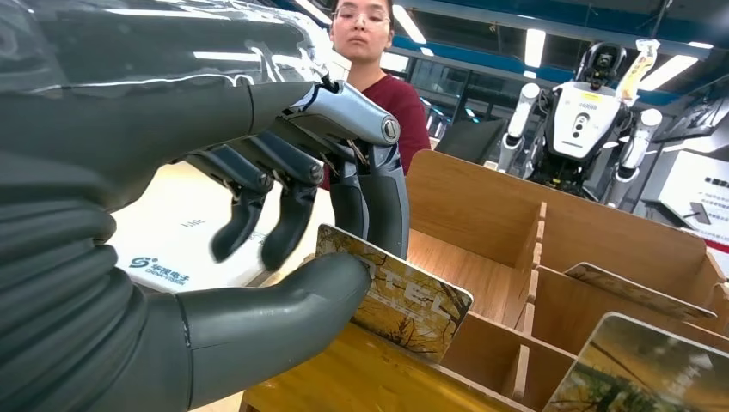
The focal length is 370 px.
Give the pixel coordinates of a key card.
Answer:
[395,295]

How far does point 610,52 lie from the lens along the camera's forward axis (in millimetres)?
1890
